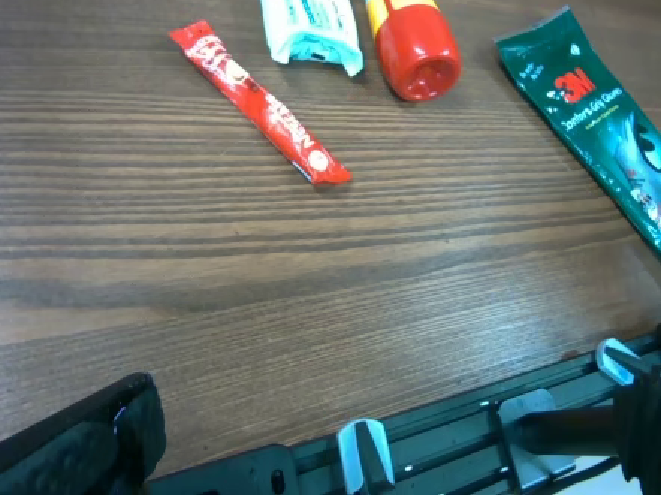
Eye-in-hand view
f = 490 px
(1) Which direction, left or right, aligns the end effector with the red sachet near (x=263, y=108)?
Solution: left
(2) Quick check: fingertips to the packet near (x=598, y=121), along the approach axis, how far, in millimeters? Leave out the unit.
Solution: 394
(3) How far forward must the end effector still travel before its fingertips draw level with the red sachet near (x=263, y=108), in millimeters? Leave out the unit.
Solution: 261
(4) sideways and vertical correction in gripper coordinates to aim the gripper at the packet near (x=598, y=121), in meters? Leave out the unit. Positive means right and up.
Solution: 0.195, -0.042
